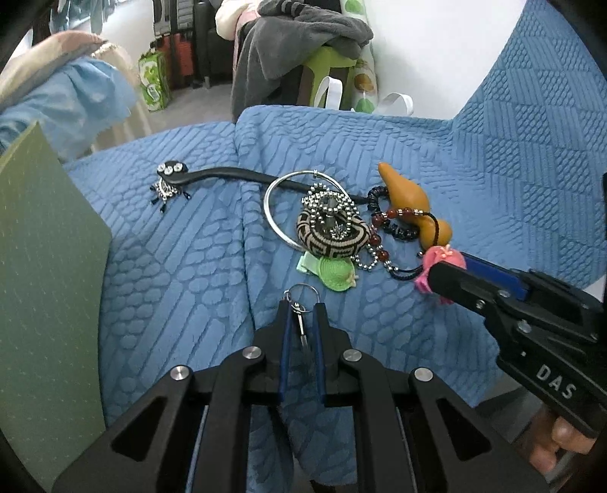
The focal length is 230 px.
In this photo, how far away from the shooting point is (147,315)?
0.115 m

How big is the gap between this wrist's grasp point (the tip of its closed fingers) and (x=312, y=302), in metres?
0.009

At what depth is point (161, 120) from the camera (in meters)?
0.912

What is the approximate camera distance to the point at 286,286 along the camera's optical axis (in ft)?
0.441

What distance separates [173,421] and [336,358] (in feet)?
0.194

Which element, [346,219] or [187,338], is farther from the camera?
[346,219]

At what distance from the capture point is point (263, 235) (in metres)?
0.144

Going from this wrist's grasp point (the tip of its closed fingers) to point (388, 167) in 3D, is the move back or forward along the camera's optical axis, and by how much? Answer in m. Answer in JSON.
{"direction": "forward", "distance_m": 0.045}

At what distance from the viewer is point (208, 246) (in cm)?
14.2

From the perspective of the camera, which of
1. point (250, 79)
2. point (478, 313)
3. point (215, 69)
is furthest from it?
point (215, 69)

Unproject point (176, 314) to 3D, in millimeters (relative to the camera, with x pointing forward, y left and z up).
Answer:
(118, 72, -38)

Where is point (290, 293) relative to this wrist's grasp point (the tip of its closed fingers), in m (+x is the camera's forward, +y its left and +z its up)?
(0.002, 0.005, 0.010)

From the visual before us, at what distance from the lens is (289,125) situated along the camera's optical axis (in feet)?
0.736

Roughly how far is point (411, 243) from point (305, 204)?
87 mm

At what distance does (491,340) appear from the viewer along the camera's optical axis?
5.29 inches

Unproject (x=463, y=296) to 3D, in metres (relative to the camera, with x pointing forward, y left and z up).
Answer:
(0.094, -0.081, -0.023)

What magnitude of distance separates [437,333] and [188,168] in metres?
0.235

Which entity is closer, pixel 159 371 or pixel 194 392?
pixel 194 392

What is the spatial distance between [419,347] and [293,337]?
0.082 metres

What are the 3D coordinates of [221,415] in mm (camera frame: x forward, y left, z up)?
(49, 22, -45)

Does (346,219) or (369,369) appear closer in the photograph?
(369,369)

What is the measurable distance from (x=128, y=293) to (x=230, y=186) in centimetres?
10.7

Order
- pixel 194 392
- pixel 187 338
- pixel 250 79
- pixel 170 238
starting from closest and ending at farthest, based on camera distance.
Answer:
1. pixel 194 392
2. pixel 187 338
3. pixel 170 238
4. pixel 250 79

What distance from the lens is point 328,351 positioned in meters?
0.082

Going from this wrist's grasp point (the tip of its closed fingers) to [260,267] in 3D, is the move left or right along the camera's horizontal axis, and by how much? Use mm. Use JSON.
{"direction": "left", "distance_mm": 23}

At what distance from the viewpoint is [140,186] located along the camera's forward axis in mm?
164
